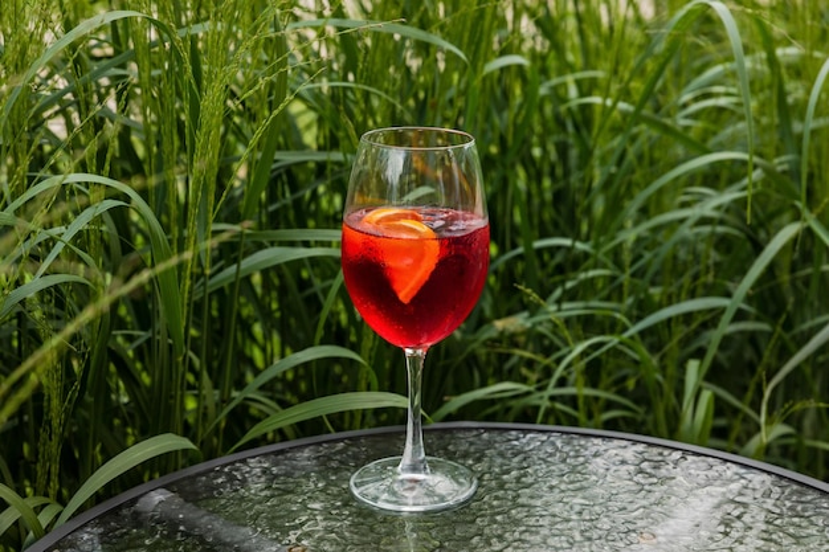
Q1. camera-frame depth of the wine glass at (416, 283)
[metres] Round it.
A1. 1.13 m

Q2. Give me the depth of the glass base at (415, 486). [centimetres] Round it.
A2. 116 cm

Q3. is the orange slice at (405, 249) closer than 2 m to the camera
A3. yes

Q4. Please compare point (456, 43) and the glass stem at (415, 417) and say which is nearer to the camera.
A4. the glass stem at (415, 417)

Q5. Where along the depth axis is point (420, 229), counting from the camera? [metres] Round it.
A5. 1.12 m

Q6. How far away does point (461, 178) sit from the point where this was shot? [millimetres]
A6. 1133 mm

